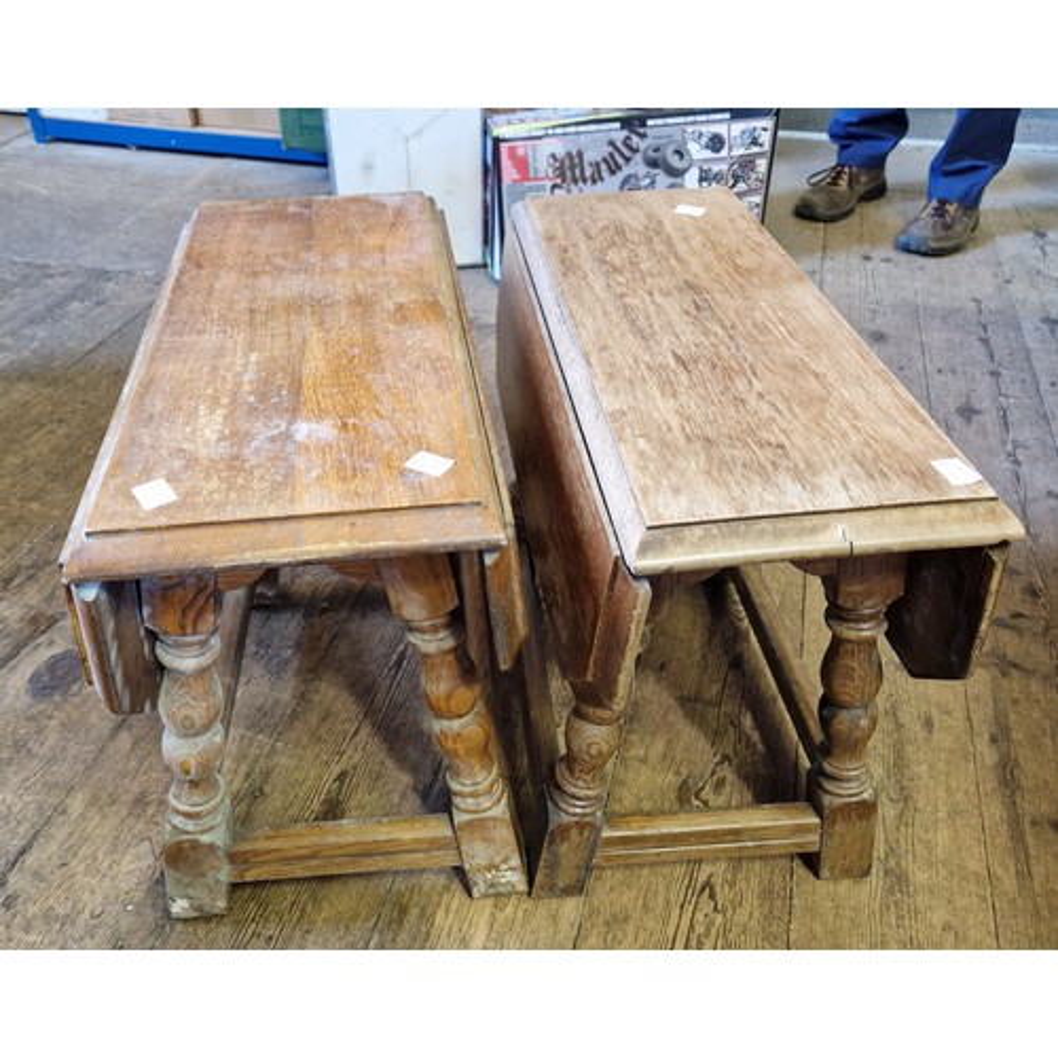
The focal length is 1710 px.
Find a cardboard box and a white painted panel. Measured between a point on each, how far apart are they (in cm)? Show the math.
Cardboard box: at (621, 157), depth ~ 296.8 cm
White painted panel: at (415, 161), depth ~ 304.1 cm
Gap in the image plane ~ 36.0 cm
Depth gap = 304.1 - 296.8 = 7.3 cm
Distance = sqrt(gap in the image plane**2 + depth gap**2) = sqrt(36.0**2 + 7.3**2) = 36.7 cm
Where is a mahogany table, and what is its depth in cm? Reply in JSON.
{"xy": [284, 479], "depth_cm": 166.9}
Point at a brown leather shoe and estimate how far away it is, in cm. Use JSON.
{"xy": [838, 191], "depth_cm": 338.1}
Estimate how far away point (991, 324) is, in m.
2.934
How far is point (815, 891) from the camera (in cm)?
186.8
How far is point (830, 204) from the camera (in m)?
3.356
